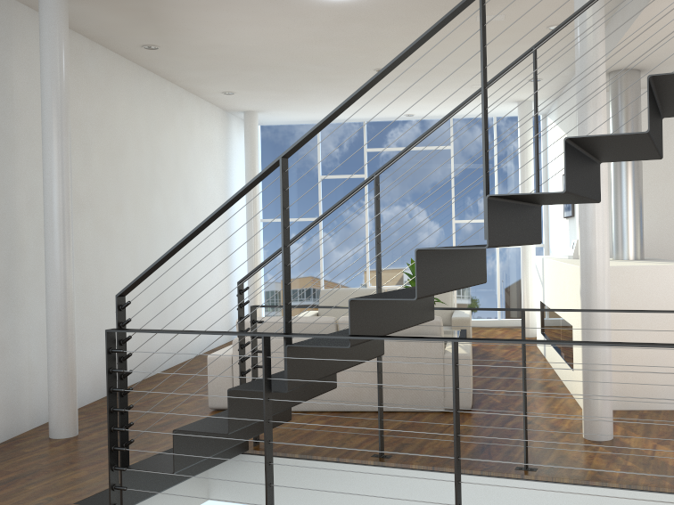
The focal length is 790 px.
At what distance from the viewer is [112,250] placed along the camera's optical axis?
5639mm

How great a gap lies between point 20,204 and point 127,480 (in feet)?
6.62

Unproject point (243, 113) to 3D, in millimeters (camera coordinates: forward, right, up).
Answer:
(8395, -979, 1468)

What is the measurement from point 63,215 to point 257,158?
4163 mm

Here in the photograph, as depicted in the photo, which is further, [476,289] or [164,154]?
[476,289]

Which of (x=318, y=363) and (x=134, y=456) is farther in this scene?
(x=134, y=456)

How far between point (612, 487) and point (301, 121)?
656cm

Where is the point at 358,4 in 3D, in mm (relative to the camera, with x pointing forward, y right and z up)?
(4604, 129, 1449)

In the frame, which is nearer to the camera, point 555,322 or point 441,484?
point 441,484

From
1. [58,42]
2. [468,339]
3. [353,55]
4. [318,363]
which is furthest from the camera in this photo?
[353,55]

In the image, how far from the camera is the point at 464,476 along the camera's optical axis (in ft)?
11.4

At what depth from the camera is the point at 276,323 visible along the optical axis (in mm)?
4862

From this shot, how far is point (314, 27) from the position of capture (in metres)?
5.08

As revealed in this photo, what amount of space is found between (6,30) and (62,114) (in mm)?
571

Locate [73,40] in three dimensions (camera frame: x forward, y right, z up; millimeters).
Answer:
(5132, -1676, 1354)

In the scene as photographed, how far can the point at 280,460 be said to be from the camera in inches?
153

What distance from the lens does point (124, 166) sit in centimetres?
585

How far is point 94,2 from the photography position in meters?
4.53

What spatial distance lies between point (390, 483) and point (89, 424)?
195cm

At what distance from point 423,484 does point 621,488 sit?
0.86 metres

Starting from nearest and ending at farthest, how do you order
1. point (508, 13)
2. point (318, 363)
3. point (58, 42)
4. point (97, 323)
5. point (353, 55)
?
point (318, 363)
point (58, 42)
point (508, 13)
point (97, 323)
point (353, 55)

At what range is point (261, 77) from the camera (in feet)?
21.8

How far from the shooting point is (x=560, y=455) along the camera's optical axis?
3.65 m
